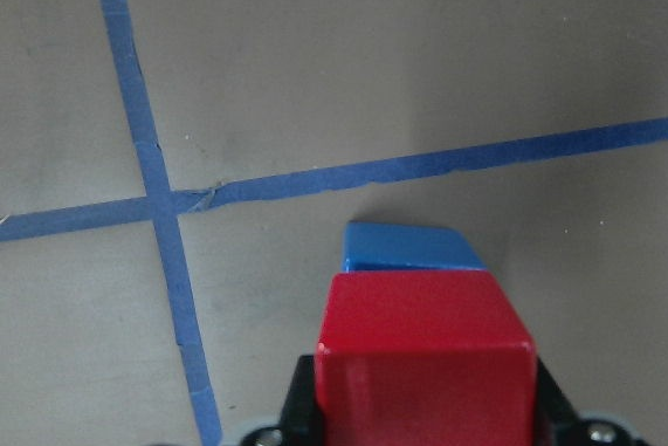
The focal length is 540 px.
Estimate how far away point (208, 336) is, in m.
0.23
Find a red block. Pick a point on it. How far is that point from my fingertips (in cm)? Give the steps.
Where the fingertips would meet: pixel (416, 382), depth ≈ 16.0 cm
Red block: pixel (425, 358), depth ≈ 12.7 cm
Ahead = object depth - fingertip depth = 12.7 - 16.0 = -3.3 cm
Right of the fingertips ≈ 0.0 cm
Down from the fingertips ≈ -1.7 cm
Distance = sqrt(ahead^2 + right^2 + down^2) = sqrt((-3.3)^2 + 0.0^2 + (-1.7)^2) = 3.7 cm
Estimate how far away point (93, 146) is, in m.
0.22
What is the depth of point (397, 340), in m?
0.13
